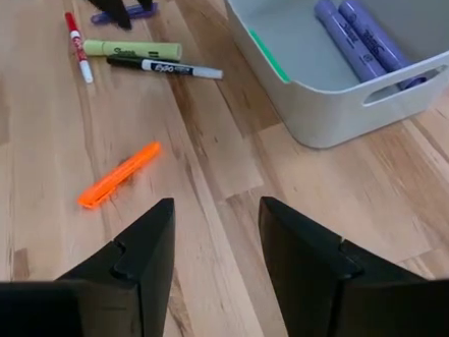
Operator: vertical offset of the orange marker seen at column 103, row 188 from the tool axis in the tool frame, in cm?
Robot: Down: 7.3 cm.
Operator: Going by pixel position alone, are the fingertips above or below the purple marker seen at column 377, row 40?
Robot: Below.
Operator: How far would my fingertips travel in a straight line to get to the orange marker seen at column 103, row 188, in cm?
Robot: 19.6 cm.
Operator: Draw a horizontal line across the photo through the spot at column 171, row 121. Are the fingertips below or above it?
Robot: Below.
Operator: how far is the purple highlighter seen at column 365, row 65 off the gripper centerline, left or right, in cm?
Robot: Right: 14.2 cm.
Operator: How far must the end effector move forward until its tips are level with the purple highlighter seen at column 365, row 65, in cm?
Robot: 19.6 cm.
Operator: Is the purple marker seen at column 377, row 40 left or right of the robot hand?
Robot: Right.
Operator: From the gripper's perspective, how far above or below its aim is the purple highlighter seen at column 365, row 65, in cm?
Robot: Up: 2.8 cm.
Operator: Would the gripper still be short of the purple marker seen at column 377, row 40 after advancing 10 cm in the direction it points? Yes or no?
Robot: Yes.
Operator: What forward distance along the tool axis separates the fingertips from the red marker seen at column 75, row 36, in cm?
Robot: 33.3 cm.
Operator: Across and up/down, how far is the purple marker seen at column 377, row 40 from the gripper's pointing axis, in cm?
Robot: Right: 15.8 cm and up: 4.8 cm.
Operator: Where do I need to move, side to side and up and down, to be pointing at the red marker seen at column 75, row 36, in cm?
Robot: Left: 15.0 cm and up: 5.0 cm.
